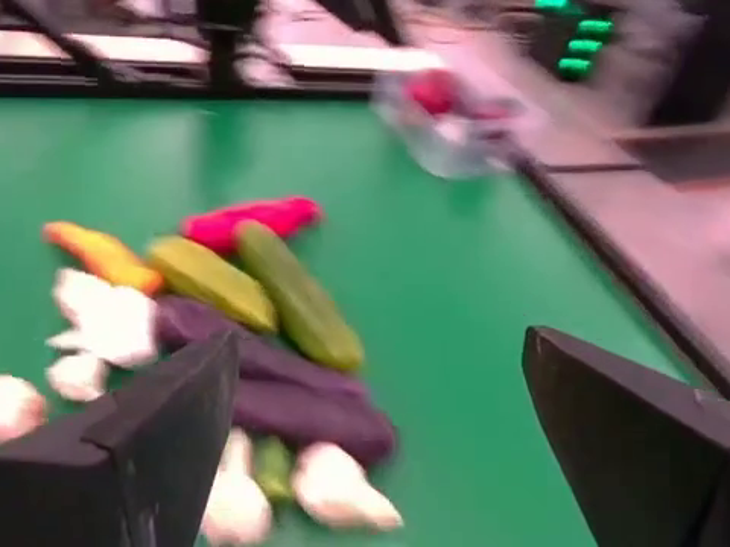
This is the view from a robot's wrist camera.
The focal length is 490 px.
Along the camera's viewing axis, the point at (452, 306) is 46.9 centimetres out.
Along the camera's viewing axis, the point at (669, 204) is 285.0 centimetres out.
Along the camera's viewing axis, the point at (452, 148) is 59.9 centimetres out.
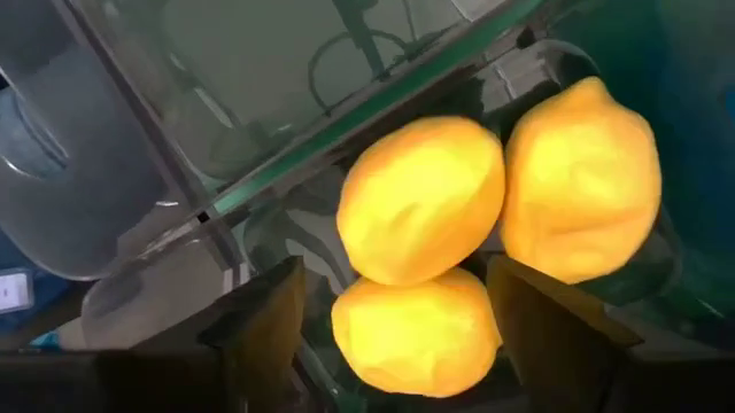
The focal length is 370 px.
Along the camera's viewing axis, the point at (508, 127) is 15.8 centimetres out.
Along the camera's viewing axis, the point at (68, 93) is 15.0 centimetres out.
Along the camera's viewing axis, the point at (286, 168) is 17.8 centimetres out.
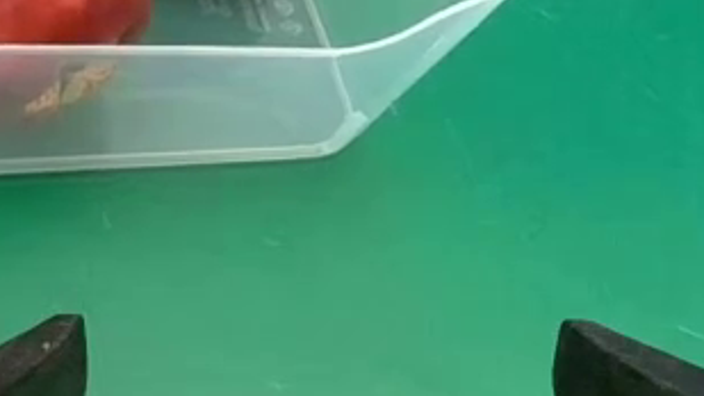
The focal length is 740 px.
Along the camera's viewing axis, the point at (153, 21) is 23.8 centimetres out.
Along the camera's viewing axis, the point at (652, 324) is 27.0 centimetres out.
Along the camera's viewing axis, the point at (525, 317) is 24.5 centimetres out.
